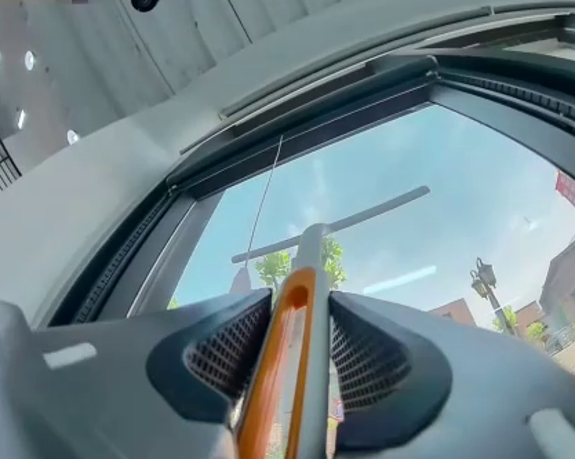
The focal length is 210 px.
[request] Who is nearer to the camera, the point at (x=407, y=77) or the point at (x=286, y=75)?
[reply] point at (x=407, y=77)
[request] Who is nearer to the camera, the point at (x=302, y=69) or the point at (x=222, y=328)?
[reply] point at (x=222, y=328)
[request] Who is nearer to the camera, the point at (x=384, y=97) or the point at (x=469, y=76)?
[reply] point at (x=469, y=76)
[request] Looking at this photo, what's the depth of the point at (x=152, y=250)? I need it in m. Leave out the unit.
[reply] 0.487
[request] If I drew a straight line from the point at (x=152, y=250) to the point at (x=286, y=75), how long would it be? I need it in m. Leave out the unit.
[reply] 1.072
